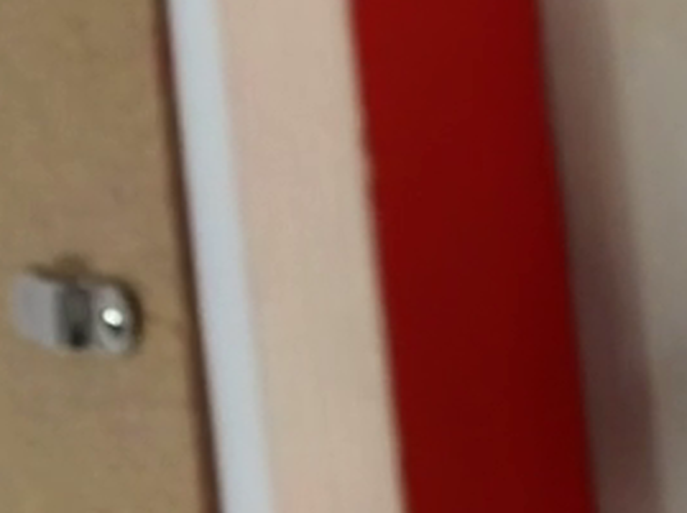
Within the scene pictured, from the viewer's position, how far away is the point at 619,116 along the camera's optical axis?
0.321ft

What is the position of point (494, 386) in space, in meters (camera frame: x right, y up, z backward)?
(0.011, -0.009, -0.091)

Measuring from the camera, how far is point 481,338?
0.297ft

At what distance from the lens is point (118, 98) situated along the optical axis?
143 mm

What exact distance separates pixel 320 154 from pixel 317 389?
0.016 meters

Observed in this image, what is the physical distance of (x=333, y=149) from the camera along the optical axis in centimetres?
8.7

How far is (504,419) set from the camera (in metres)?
0.091

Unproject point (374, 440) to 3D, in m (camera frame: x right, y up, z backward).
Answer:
(0.002, -0.012, -0.086)

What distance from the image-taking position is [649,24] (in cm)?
9.5

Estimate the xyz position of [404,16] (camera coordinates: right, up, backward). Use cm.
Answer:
(0.4, 1.7, -8.9)

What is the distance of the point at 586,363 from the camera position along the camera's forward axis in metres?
0.101

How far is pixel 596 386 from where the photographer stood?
0.330ft

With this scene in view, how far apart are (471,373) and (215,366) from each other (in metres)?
0.053

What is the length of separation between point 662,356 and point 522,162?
1.8 cm

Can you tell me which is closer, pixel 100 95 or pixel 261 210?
pixel 261 210

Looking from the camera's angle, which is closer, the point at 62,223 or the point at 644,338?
the point at 644,338

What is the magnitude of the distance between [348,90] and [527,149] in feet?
0.058

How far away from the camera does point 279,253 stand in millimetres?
93
